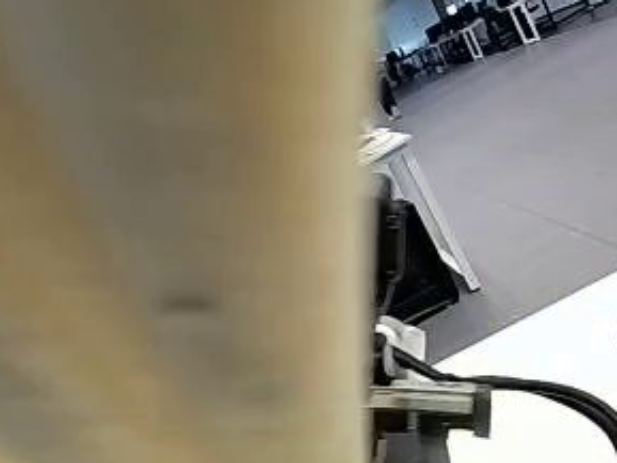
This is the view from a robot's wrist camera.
Seen from the camera, the spot at 112,112 lies at a depth of 33 mm.
Seen from the camera, the spot at 24,30 lies at a depth of 31 mm.
Along the camera's viewing axis, the spot at 519,327 is 658 mm out.
The Euclidean distance from the spot at 103,393 to the spot at 144,372 measures 4 mm.
The distance from the camera to the spot at 3,131 is 33 mm.
The image puts the spot at 144,372 at a depth of 46 mm.
